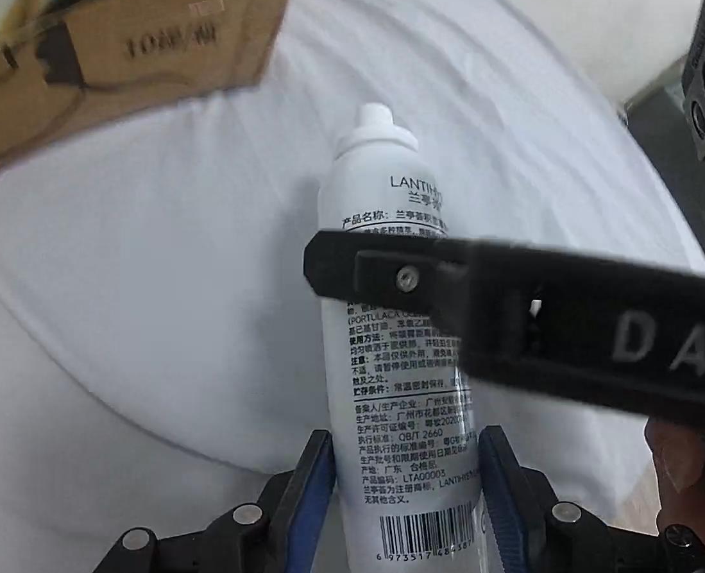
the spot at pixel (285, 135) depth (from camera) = 7.6 in
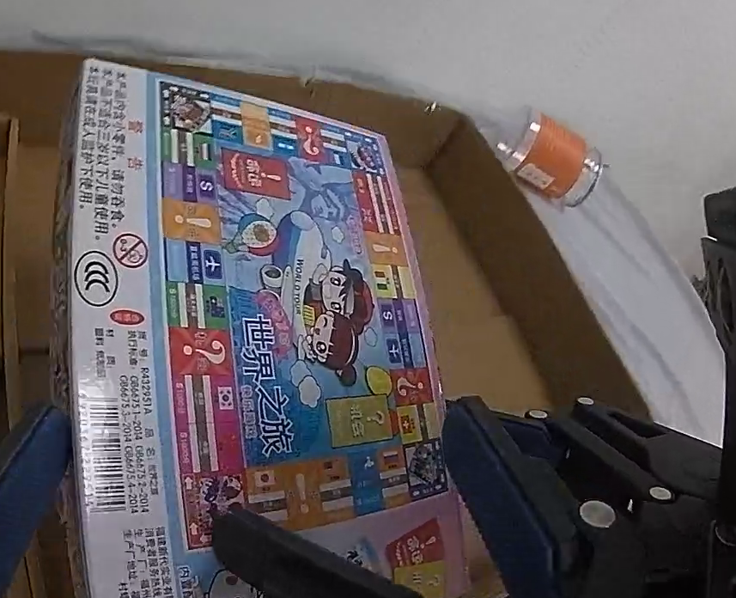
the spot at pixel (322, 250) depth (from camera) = 7.0 in
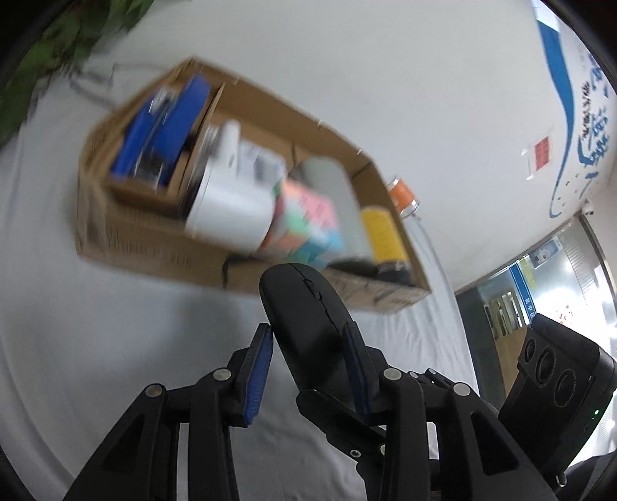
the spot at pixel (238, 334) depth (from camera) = 7.8 in
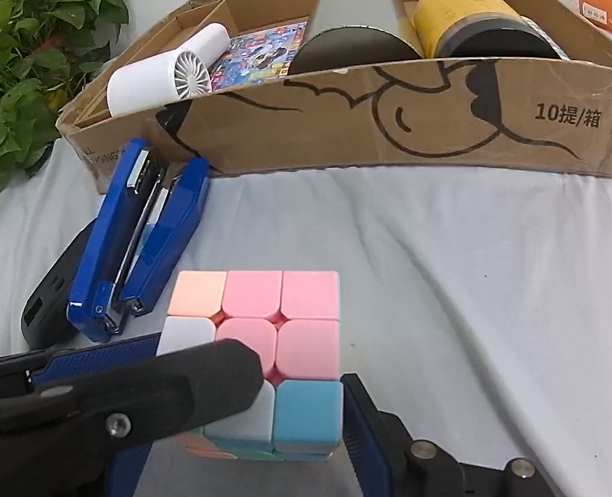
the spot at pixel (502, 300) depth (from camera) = 5.6 in
